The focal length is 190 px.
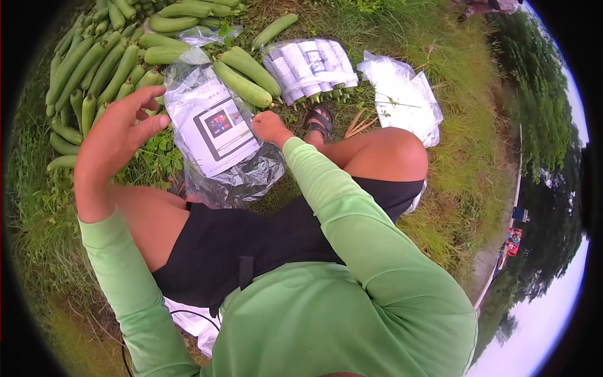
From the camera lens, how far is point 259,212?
26.76 inches

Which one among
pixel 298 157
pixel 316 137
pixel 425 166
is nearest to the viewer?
pixel 425 166

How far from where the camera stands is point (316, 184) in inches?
13.86

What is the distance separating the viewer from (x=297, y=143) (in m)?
0.42

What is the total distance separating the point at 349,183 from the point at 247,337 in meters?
0.28

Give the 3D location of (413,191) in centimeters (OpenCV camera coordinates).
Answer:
(21.3, -0.1, 32.2)

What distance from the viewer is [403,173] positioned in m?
0.31

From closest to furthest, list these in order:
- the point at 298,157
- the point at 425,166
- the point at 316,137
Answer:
the point at 425,166 < the point at 298,157 < the point at 316,137

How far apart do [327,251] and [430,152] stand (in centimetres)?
97.9

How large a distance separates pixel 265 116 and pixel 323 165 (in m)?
0.25

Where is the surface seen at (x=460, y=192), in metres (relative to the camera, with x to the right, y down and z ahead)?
(1.418, 0.006, 1.298)

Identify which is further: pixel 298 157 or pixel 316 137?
pixel 316 137

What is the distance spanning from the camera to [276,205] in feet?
2.27

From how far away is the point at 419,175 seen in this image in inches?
12.30

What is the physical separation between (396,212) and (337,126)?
1.760 ft

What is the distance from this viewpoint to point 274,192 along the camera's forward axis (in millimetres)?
678

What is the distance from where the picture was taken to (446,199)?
1.25 metres

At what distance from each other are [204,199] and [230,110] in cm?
30.3

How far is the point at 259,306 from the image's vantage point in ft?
0.80

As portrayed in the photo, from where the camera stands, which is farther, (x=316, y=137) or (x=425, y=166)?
(x=316, y=137)

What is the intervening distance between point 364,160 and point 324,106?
45.9 cm

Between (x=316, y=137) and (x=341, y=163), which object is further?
(x=316, y=137)

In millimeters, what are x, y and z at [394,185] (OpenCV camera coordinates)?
(170, -13, 325)
